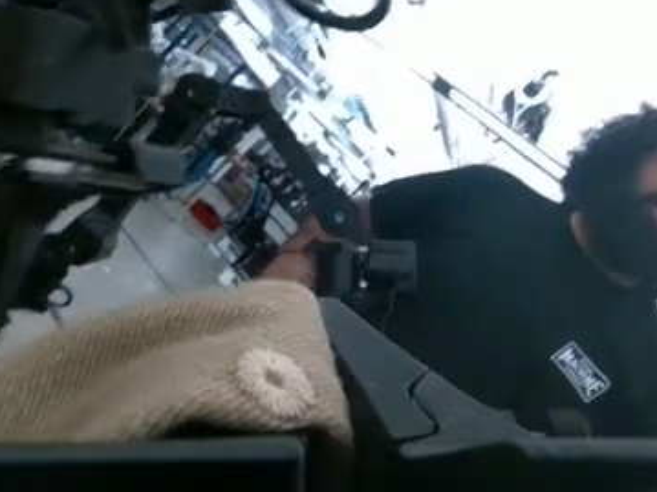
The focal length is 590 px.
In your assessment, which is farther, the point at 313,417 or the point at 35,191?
the point at 35,191

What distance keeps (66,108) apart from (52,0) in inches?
2.10

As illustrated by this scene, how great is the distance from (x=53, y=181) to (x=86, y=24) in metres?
0.071

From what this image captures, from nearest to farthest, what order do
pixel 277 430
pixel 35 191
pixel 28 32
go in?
pixel 277 430 < pixel 28 32 < pixel 35 191

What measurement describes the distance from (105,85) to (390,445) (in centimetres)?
19.3

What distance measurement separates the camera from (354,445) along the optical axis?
0.240 feet

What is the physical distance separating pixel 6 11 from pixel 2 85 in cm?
2.8

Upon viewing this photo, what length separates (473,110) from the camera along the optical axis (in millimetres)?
3857

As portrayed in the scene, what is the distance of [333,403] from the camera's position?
71 mm

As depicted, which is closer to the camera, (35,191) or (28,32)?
(28,32)

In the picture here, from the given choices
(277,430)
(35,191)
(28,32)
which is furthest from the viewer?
(35,191)

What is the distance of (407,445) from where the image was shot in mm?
61

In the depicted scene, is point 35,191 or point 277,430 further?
point 35,191

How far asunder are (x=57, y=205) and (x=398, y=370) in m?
0.213

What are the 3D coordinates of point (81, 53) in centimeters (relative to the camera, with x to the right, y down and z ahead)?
(-8.9, -6.9, 20.2)

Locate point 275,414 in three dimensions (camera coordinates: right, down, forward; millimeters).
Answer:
(-6, 18, 64)

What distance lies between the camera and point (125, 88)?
8.56 inches

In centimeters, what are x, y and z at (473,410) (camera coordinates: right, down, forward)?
(1.6, 1.8, 6.9)

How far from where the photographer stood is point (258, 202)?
17.835 ft

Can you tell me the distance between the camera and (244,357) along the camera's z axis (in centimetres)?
7.2

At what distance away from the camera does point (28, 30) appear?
0.201 meters

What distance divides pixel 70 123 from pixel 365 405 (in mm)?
205

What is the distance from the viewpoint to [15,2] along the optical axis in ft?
0.719
